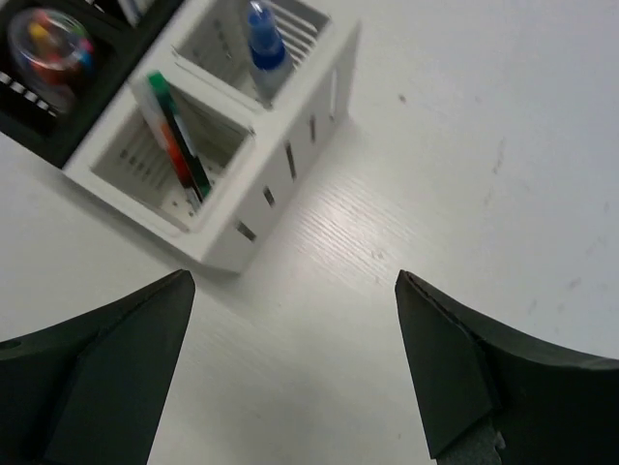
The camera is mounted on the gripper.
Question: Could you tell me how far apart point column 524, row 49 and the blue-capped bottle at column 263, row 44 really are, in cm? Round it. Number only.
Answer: 29

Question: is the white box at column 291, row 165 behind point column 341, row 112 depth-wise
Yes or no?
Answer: no

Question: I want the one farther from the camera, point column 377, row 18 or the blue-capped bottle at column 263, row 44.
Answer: point column 377, row 18

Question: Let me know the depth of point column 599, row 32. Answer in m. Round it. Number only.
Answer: 0.38

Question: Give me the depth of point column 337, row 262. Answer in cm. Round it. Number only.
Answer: 35

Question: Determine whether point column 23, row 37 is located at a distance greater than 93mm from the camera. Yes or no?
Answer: yes

